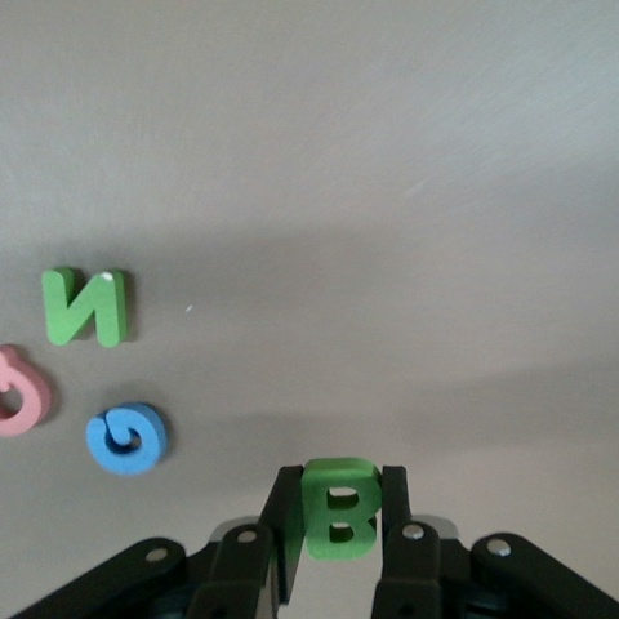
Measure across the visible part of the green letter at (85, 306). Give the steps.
Actual size ≈ 3.1 cm
Opposite edges: (45, 306), (125, 306)
Size in pixels = 125 - 45 = 80 px
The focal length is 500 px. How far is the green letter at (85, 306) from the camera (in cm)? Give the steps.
Depth = focal length * actual size / size in pixels = 500 * 3.1 / 80 = 19.4 cm
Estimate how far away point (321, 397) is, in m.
0.221
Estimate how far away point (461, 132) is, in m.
0.196
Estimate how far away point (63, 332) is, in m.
0.203
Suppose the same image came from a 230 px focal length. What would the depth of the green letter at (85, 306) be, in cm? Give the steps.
Depth = focal length * actual size / size in pixels = 230 * 3.1 / 80 = 8.9 cm
